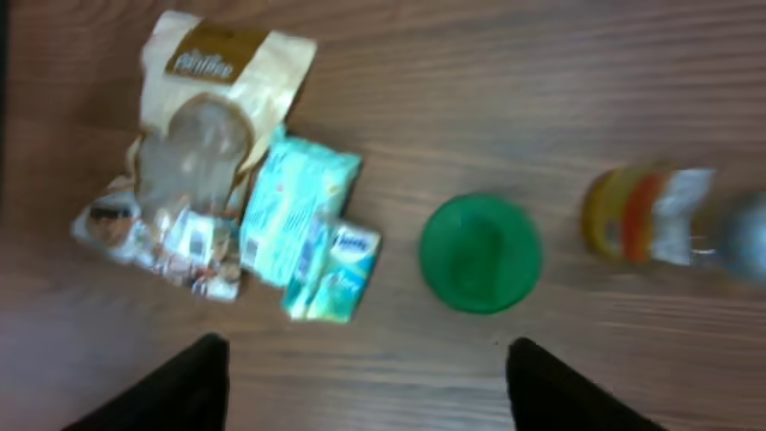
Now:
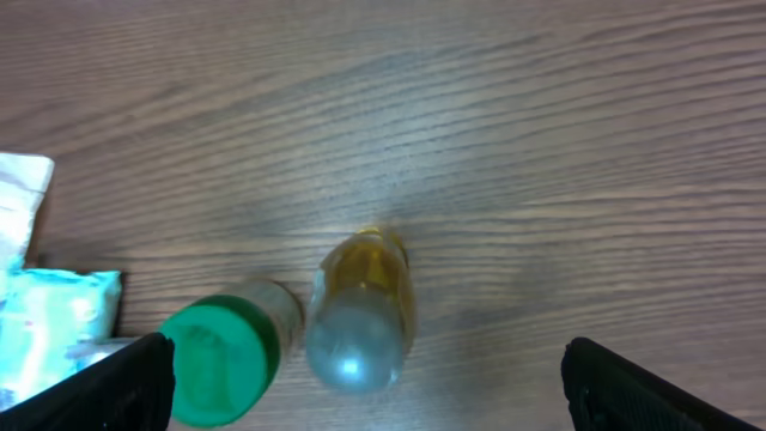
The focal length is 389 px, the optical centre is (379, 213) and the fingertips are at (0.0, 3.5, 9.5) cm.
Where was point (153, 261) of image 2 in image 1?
[388, 158]
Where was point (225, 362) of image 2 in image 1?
[498, 256]
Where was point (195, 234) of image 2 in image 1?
[435, 139]
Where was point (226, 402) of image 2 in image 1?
[491, 292]
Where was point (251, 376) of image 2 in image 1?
[523, 274]
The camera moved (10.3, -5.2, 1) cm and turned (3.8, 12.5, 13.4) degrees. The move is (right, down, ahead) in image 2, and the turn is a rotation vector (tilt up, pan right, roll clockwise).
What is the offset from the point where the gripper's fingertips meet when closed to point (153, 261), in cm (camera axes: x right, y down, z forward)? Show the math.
Same point in image 1: (388, 158)
Lens distortion: small
With the camera's turn undone = (388, 158) rotated by (-3.8, -12.5, -13.4) degrees = (293, 192)
Shift in x = 293 - 153 = 140 px
Pixels from centre = 293 - 379 = -86 px
Depth = (focal length * move right - pixels from centre * move ahead) / shift = (389 * 10.3 - (-86) * 1) / 140 = (4006.7 - (-86)) / 140 = 4092.7 / 140 = 29.2 cm
Right of the camera = (x - centre x) * depth / focal length = (153 - 379) * 29.2 / 389 = -17.0 cm
Down from the camera = (y - centre y) * depth / focal length = (261 - 213) * 29.2 / 389 = 3.6 cm
From the fingertips = (right, down, depth) - fingertips = (-17.0, 3.6, 29.2) - (0.0, 3.5, 9.5) = (-17.0, 0.1, 19.7) cm
Between the fingers? no
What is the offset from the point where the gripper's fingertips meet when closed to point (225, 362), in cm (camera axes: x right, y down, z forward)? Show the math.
Same point in image 1: (498, 256)
Lens distortion: small
With the camera's turn undone = (498, 256) rotated by (-3.8, -12.5, -13.4) degrees = (420, 262)
Shift in x = 420 - 225 = 195 px
Pixels from centre = 420 - 379 = 41 px
Depth = (focal length * move right - pixels from centre * move ahead) / shift = (389 * 10.3 - 41 * 1) / 195 = (4006.7 - 41) / 195 = 3965.7 / 195 = 20.3 cm
Right of the camera = (x - centre x) * depth / focal length = (225 - 379) * 20.3 / 389 = -8.0 cm
Down from the camera = (y - centre y) * depth / focal length = (362 - 213) * 20.3 / 389 = 7.8 cm
From the fingertips = (right, down, depth) - fingertips = (-8.0, 7.8, 20.3) - (0.0, 3.5, 9.5) = (-8.0, 4.3, 10.8) cm
Between the fingers? no
